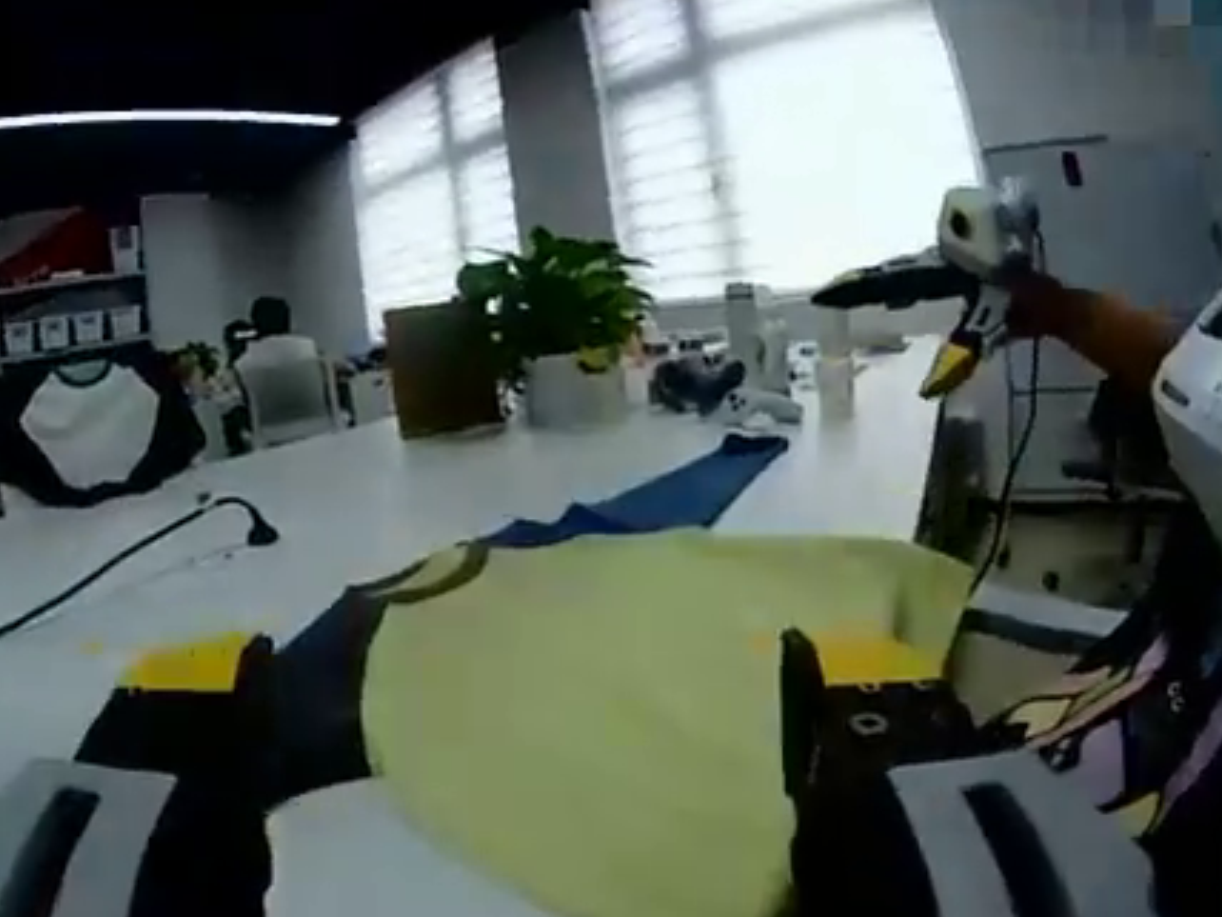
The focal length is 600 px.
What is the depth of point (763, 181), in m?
2.383
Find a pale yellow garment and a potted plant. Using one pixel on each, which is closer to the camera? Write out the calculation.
Pale yellow garment: pixel (575, 709), depth ≈ 28.3 cm
Potted plant: pixel (561, 301), depth ≈ 107.5 cm
Comparison: 28.3 < 107.5
Closer to the camera: pale yellow garment
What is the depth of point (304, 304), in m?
5.203
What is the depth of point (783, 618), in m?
0.333
